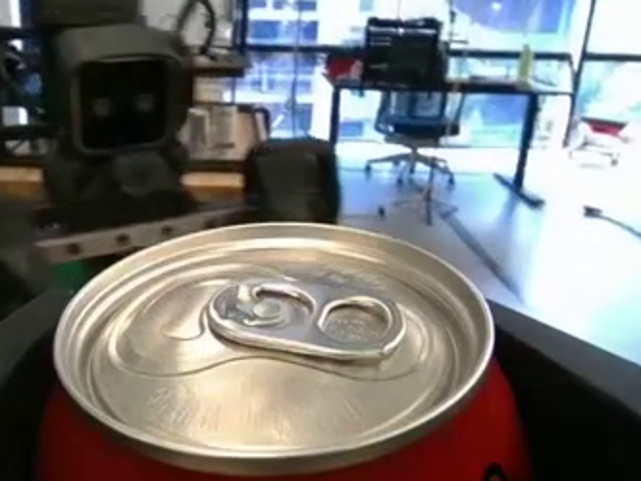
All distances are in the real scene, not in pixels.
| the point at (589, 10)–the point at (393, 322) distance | 4.865 m |
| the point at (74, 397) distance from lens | 0.067 m |
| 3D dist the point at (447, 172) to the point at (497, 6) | 1.129 m |
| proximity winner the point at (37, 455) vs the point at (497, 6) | the point at (37, 455) |
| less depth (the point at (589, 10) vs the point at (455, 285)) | the point at (455, 285) |
